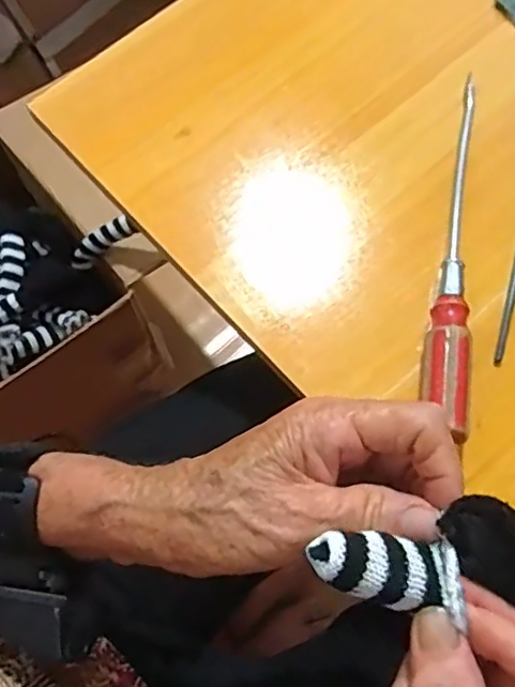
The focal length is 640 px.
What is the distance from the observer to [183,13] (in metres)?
0.468

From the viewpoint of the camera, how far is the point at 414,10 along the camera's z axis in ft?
1.549

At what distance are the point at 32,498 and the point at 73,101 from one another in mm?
286

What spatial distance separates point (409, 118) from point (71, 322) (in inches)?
15.54

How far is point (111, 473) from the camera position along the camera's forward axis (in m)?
0.258

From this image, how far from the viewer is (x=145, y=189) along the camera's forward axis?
413 mm

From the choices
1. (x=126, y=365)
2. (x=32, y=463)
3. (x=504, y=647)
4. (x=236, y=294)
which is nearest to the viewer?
(x=504, y=647)

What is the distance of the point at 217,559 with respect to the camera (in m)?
0.231

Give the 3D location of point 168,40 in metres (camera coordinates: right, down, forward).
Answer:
(-0.059, -0.199, 0.455)

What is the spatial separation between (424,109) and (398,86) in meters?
0.025

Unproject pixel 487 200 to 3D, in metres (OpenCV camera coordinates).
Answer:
(0.140, -0.085, 0.403)

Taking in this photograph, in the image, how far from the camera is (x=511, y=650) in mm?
191

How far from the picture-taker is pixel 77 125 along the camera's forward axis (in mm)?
437

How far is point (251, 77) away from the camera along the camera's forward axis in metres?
0.446

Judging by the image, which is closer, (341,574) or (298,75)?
(341,574)

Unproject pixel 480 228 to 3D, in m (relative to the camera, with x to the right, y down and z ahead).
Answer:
(0.134, -0.067, 0.395)

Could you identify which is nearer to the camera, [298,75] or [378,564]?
[378,564]

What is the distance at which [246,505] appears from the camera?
0.228 meters

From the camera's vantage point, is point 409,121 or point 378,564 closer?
point 378,564

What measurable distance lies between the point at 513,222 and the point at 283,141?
150mm

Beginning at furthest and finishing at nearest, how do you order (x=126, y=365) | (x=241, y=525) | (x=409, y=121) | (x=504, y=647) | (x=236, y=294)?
(x=126, y=365) → (x=409, y=121) → (x=236, y=294) → (x=241, y=525) → (x=504, y=647)

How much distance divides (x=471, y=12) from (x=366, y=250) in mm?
201

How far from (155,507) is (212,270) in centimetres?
18.3
